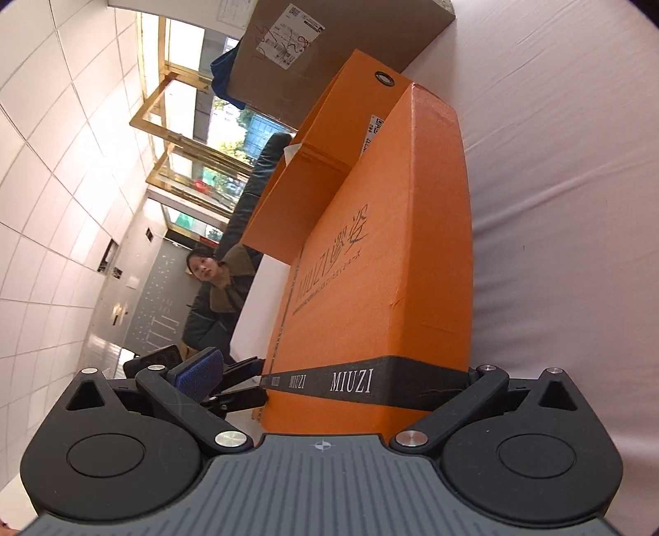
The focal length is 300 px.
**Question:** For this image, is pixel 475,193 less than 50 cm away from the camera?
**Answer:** yes

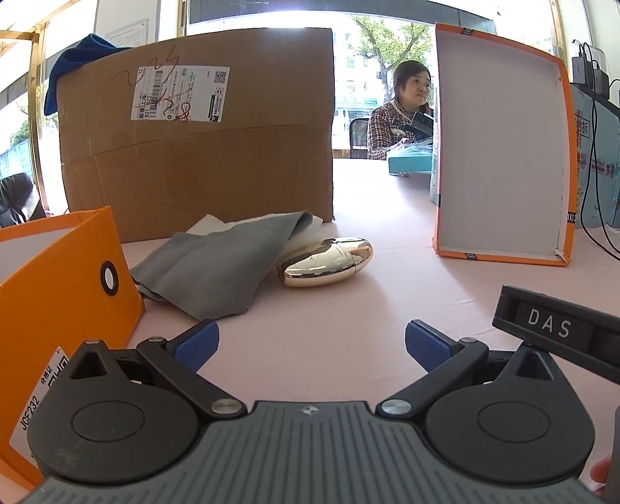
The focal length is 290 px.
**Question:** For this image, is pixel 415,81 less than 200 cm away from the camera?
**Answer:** yes

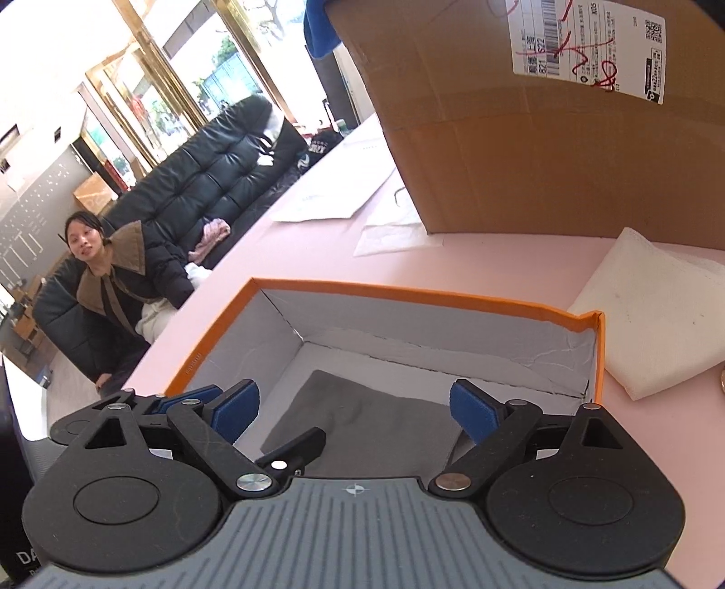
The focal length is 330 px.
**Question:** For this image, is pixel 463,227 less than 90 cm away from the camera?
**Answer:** yes

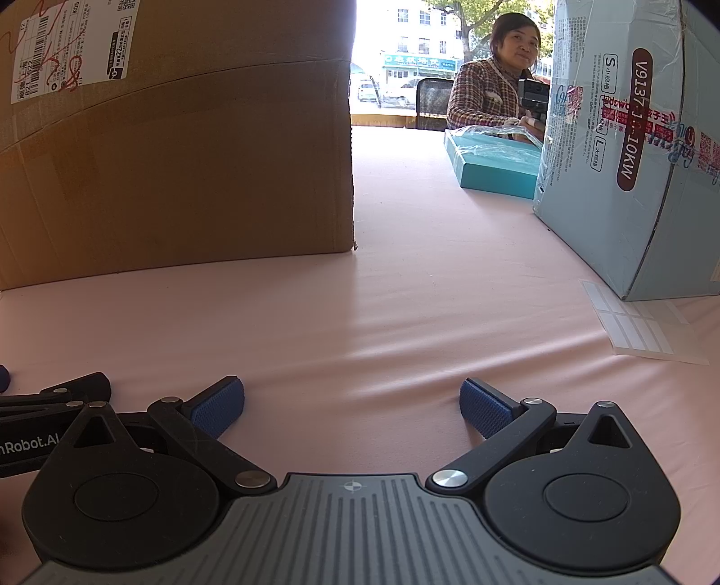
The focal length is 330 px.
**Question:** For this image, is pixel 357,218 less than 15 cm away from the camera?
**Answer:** no

